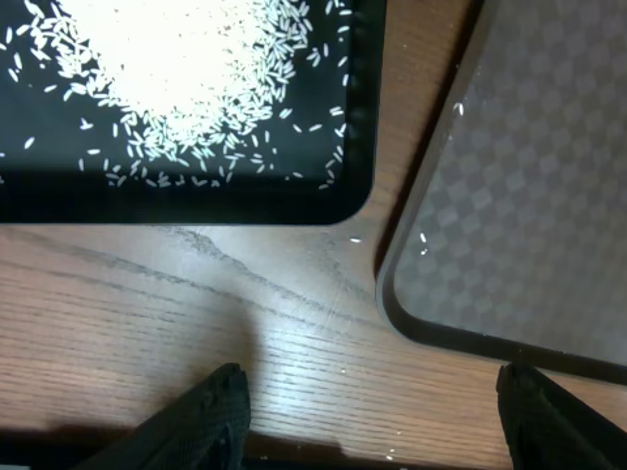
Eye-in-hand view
Query: Is the black tray at (3, 111) sitting left or right of the fingertips?
Result: Left.
Query: how far is the black tray at (3, 111) in front of gripper along the direction its pointing
No need to be exact.
Result: ~14 centimeters.
Query: how far is the black tray at (3, 111) off the gripper line vertically in the hand cam
No need to be exact.
Result: 4 centimeters up.
